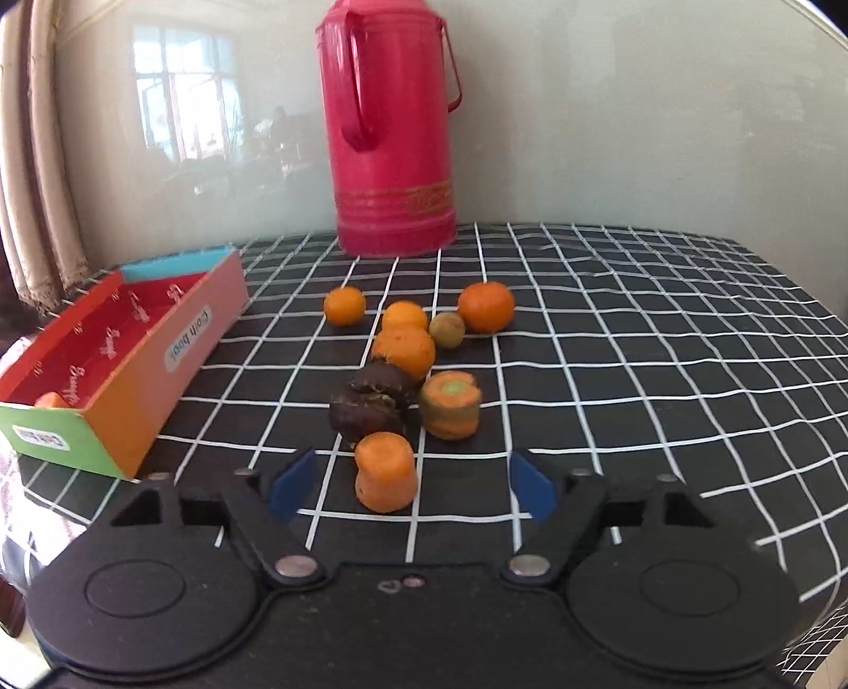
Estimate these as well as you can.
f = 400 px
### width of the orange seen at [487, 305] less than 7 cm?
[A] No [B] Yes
[B] Yes

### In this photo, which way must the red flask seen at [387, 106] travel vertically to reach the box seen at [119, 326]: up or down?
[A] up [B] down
[B] down

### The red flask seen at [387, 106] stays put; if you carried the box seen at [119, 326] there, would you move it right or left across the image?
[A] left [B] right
[B] right

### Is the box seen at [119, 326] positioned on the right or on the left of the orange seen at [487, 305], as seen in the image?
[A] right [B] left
[B] left

